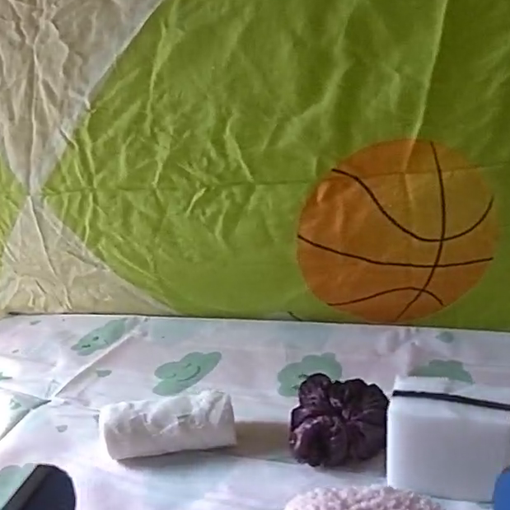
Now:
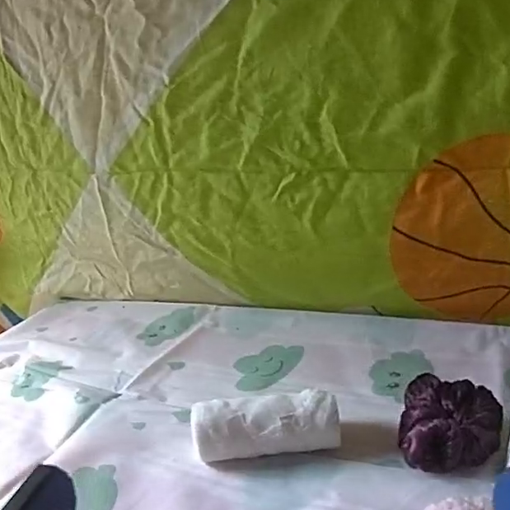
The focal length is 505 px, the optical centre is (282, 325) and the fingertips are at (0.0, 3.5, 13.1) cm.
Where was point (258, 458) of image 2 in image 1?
[161, 455]
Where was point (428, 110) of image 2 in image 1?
[323, 122]
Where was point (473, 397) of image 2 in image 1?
[361, 395]
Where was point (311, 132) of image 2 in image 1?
[217, 149]
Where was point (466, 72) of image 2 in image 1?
[361, 82]
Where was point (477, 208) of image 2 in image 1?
[377, 214]
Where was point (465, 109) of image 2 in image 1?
[360, 118]
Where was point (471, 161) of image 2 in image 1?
[369, 168]
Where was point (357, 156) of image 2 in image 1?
[261, 169]
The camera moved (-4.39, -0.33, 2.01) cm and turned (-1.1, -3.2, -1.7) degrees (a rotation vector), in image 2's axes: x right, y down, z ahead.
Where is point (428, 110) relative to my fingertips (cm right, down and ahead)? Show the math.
In image 1: (323, 122)
Lens distortion: too large to triangulate
Depth ≈ 29.4 cm
Right of the camera ≈ 9.4 cm
Down from the camera ≈ -13.8 cm
Offset = (right, down, depth) − fingertips = (9.4, -13.8, 29.4) − (0.0, 3.5, 13.1) = (9.4, -17.3, 16.3) cm
Between the fingers? no
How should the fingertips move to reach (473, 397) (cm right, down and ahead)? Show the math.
In image 1: (361, 395)
Lens distortion: too large to triangulate
Depth ≈ 25.5 cm
Right of the camera ≈ 10.3 cm
Down from the camera ≈ 3.9 cm
Offset = (right, down, depth) − fingertips = (10.3, 3.9, 25.5) − (0.0, 3.5, 13.1) = (10.3, 0.4, 12.4) cm
Between the fingers? no
